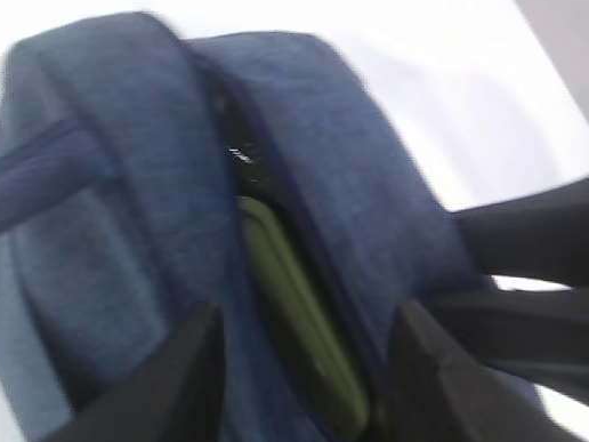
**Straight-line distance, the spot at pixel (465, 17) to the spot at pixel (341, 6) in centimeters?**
12.6

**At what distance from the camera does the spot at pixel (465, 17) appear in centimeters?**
45.5

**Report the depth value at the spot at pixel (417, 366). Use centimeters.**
9.7

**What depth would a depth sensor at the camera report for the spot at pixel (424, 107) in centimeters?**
40.6

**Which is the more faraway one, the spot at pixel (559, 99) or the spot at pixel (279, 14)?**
spot at pixel (559, 99)

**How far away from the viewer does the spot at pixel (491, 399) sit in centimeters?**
8.2

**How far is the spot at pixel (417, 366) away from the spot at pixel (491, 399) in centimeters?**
1.7

